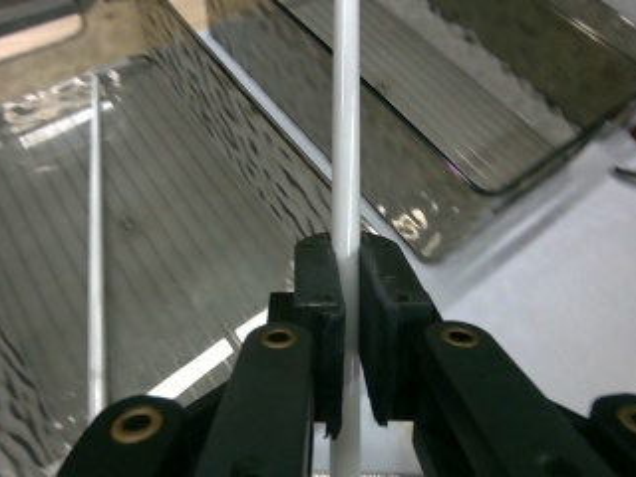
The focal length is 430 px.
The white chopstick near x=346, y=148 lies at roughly 10cm from the camera.
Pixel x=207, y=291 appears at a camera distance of 23cm.
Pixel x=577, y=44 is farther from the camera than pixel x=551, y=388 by 4cm.
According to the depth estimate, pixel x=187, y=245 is 24cm from the camera.
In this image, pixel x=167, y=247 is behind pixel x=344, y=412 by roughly 15cm.
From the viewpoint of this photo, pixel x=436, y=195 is 22cm away.
